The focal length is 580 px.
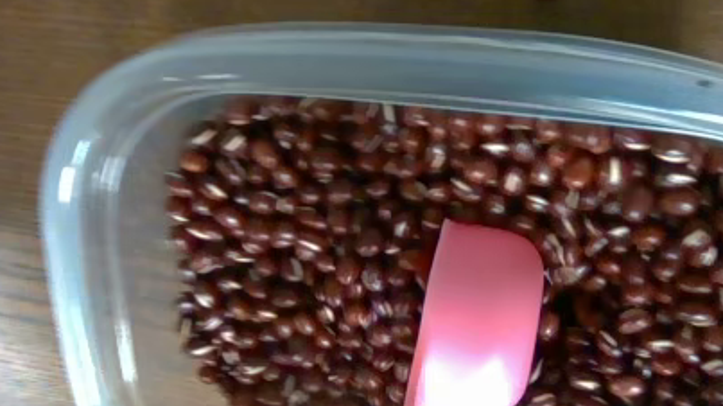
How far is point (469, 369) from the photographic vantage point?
0.401 feet

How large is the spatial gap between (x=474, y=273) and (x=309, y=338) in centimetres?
4.9

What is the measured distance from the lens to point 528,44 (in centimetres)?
9.4

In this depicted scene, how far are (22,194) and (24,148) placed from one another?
0.017 m

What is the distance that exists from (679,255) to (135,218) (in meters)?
0.118

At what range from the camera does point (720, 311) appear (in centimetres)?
11.7

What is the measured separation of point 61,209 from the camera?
12.0 cm

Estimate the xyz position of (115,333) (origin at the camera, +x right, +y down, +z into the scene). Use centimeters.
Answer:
(-5.5, 3.0, 13.5)

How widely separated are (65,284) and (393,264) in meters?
0.070

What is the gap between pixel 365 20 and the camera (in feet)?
0.553

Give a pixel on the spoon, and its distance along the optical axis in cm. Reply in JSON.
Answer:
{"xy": [476, 345], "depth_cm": 12.2}

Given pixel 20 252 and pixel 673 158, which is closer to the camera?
pixel 673 158

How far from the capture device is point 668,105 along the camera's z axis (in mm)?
89

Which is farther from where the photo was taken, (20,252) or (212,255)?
(20,252)

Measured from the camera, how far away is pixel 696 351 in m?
0.120

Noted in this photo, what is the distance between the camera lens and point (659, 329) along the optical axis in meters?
0.123

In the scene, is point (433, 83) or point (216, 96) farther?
point (216, 96)

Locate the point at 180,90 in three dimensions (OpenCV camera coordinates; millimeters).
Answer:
(-33, -20, 111)
